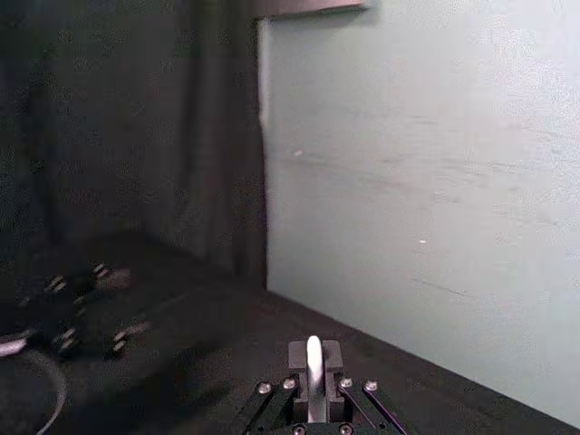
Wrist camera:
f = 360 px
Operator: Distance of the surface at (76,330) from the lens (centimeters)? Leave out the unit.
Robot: 32.4
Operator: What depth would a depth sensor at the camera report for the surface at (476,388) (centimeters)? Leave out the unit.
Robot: 41.3
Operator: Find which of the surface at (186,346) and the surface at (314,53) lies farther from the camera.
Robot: surface at (314,53)
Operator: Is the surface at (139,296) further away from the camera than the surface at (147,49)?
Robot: No.
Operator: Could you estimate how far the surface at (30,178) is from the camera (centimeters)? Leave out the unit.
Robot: 65.7
